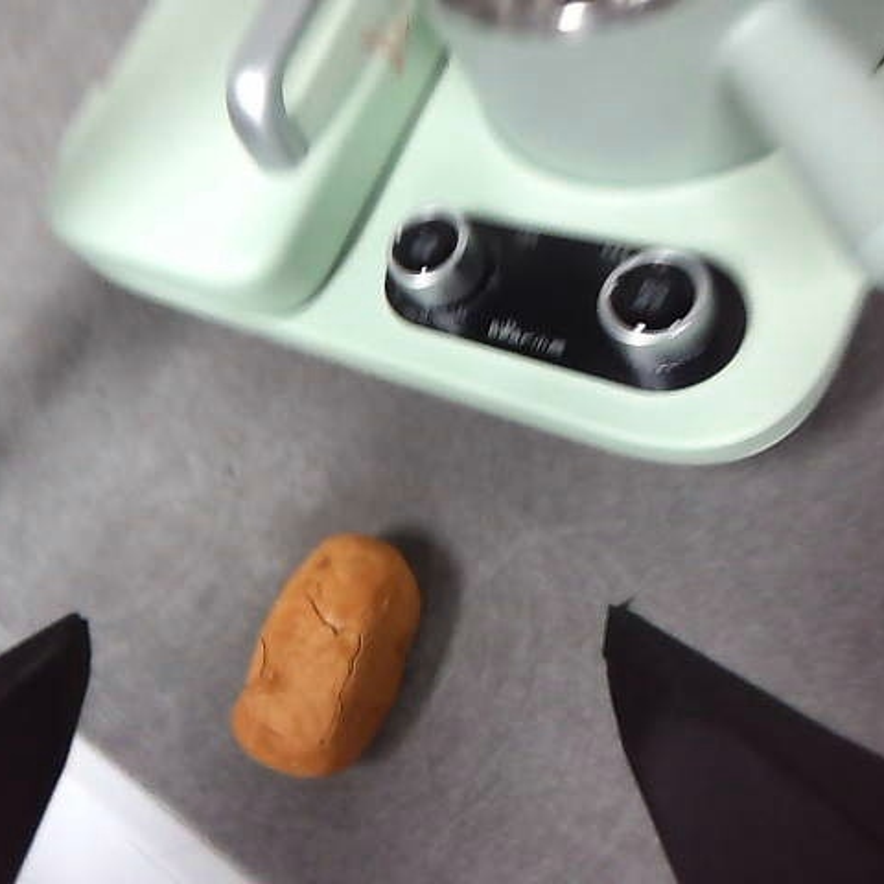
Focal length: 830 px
Which half of the picture would contain the stubby rounded side handle @ [840, 124], left or right, after a flip that keeps the left and right edges where they are?
Right
With left and right reversed by mistake, which of the stubby rounded side handle @ [840, 124] or the curved chrome handle @ [267, 129] would be picked as 'the one on the left'?
The stubby rounded side handle
